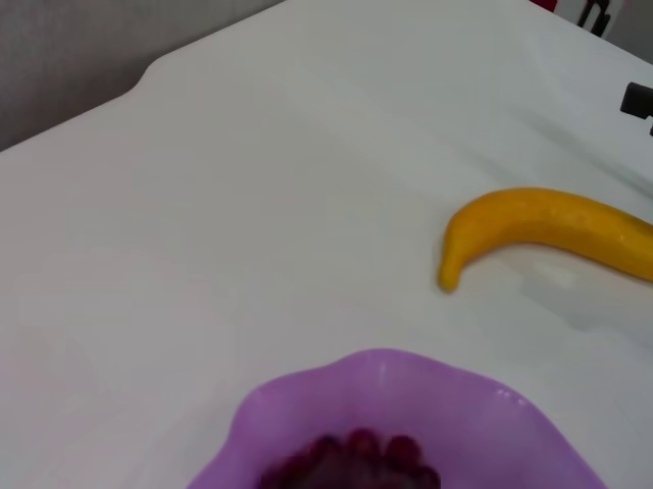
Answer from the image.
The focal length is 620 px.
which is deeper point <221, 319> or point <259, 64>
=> Point <259, 64>.
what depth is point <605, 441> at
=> About 14.4 inches.
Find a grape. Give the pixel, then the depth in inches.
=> <357, 450>, 13.5 inches
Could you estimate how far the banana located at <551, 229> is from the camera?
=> About 17.4 inches.
